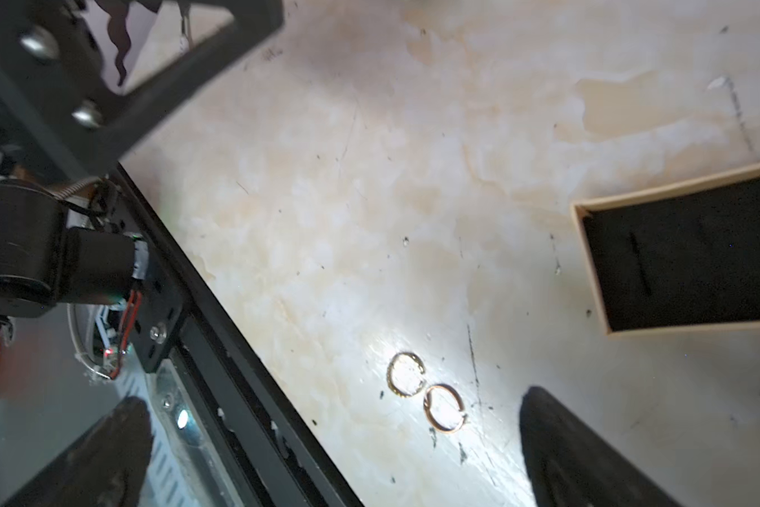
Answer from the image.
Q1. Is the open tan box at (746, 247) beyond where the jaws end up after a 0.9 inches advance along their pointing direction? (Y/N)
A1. Y

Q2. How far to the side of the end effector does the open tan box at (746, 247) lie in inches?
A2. right by 5.3

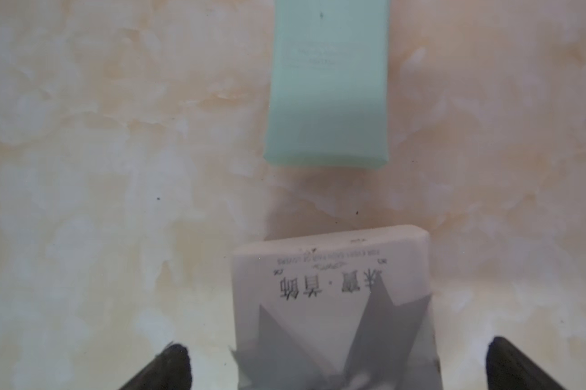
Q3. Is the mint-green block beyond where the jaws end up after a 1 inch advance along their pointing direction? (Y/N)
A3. Y

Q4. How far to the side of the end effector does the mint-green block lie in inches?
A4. left by 0.2

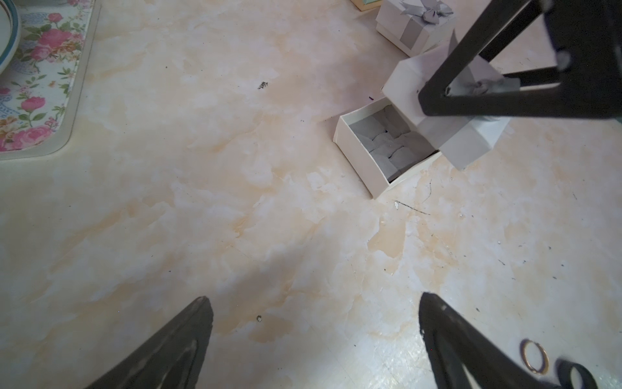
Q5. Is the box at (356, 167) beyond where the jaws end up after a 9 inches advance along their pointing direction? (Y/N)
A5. N

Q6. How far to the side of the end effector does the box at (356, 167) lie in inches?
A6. right by 1.6

